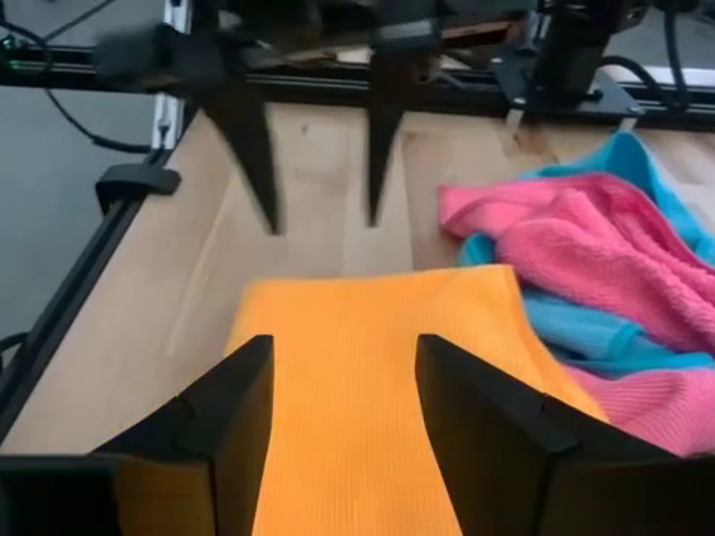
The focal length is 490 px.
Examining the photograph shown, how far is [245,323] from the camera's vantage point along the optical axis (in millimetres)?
251

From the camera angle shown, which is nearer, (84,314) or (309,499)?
(309,499)

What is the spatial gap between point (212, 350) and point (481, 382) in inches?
7.95

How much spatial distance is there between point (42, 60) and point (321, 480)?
0.544 meters

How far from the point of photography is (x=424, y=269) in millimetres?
323

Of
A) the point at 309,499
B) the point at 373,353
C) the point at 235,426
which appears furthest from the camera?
the point at 373,353

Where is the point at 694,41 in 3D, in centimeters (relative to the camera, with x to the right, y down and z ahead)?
(230.3, -156.0, 356.8)

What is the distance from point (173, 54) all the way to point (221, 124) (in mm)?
36

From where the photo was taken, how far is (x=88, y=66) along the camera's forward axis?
485 millimetres

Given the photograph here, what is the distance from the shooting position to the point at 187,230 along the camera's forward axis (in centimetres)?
32.8

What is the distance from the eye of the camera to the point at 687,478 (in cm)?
4.4

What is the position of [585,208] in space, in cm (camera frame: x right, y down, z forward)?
(13.7, -3.6, 30.8)

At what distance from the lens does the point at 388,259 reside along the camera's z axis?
32.8cm

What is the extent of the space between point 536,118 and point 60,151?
2.063 m

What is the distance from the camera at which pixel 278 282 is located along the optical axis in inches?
10.74

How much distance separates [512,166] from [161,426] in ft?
1.374

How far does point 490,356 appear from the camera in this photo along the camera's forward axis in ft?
0.701

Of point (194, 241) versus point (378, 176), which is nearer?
point (378, 176)

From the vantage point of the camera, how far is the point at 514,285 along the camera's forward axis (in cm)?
25.0

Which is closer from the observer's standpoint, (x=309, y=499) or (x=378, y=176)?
(x=309, y=499)

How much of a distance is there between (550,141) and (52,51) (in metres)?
0.517

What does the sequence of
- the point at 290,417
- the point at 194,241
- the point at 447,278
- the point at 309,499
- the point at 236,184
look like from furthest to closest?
the point at 236,184 > the point at 194,241 > the point at 447,278 > the point at 290,417 > the point at 309,499

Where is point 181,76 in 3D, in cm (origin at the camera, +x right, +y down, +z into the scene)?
(-7.6, -8.3, 20.2)
